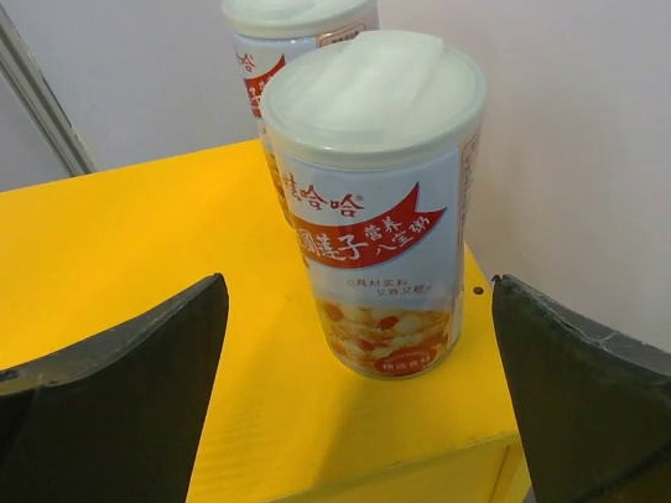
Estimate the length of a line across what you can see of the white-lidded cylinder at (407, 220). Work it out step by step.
Physical size ≈ 12.7 cm
Endpoints: (357, 37), (445, 354)
Apparent size = √((445 - 357)² + (354 - 37)²) = 329 px
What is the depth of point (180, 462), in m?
0.111
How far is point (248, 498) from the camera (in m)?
0.177
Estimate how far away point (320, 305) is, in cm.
19.0
